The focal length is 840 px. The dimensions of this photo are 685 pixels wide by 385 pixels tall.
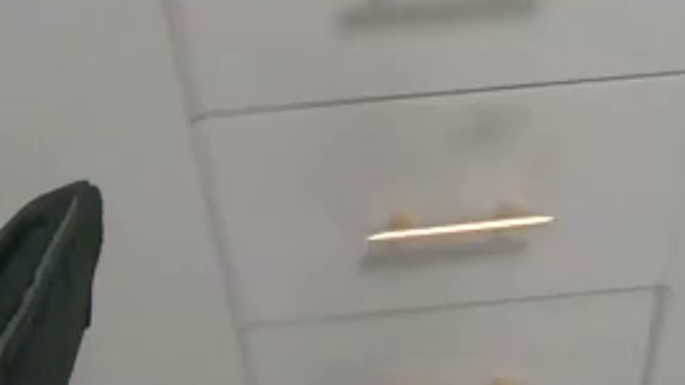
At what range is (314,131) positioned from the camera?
0.678 meters

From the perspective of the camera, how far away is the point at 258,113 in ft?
2.180

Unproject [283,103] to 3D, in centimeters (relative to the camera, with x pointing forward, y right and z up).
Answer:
(65.9, -4.5, 6.9)

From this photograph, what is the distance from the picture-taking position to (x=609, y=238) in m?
0.770

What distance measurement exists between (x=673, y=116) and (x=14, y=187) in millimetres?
548

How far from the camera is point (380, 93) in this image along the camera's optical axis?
2.164 feet

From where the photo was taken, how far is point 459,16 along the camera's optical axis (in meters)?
0.624

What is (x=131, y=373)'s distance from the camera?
838 millimetres

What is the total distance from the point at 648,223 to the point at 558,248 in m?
0.084

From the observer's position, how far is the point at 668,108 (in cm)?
68.8

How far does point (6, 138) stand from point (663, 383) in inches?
27.80

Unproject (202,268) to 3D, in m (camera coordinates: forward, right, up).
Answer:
(0.761, -0.126, -0.069)

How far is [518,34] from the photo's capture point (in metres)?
0.636

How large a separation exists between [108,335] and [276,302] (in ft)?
0.546

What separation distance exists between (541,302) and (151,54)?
43.6 cm

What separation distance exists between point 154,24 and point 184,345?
0.341 metres

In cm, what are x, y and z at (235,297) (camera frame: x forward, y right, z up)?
(78.5, -10.0, -9.8)

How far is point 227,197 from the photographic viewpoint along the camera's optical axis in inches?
28.07
